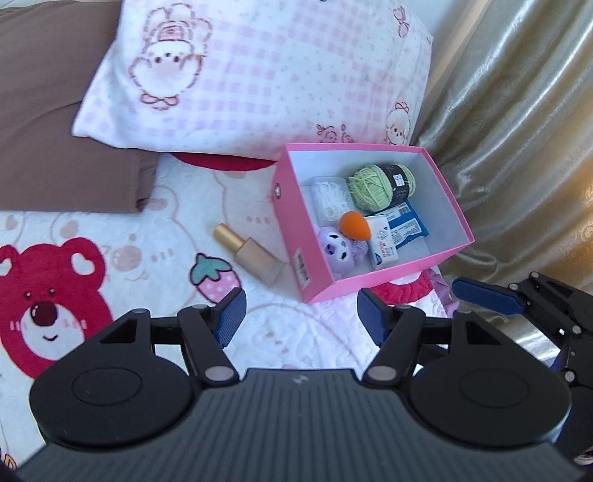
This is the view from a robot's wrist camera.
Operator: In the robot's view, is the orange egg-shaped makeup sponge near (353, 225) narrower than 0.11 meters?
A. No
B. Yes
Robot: B. Yes
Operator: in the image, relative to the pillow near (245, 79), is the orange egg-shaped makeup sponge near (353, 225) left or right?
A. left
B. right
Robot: B. right
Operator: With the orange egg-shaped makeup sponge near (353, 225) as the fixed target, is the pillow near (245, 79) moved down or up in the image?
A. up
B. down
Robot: B. down
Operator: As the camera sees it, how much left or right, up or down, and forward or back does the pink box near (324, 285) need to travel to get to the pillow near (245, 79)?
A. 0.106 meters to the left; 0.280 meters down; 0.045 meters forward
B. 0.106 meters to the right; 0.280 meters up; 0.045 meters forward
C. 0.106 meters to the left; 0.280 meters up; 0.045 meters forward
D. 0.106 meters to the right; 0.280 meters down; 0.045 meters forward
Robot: C. 0.106 meters to the left; 0.280 meters up; 0.045 meters forward
